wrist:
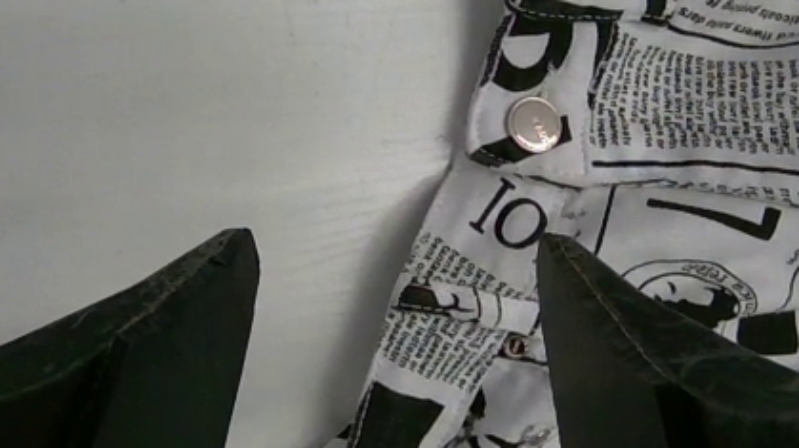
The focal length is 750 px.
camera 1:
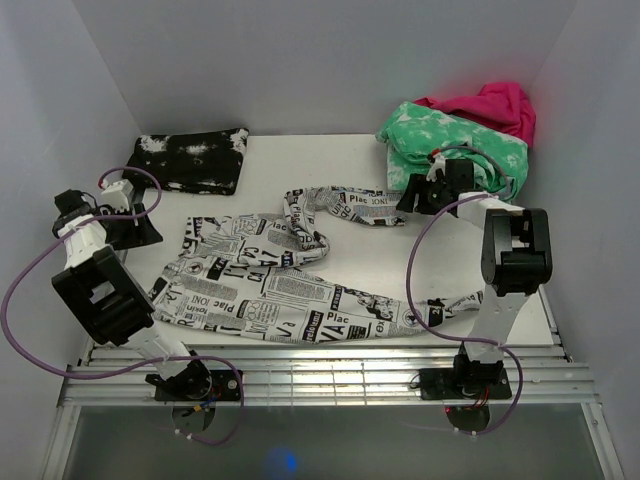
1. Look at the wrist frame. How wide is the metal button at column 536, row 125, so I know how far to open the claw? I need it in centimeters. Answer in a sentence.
The metal button at column 536, row 125 is roughly 1.8cm across.
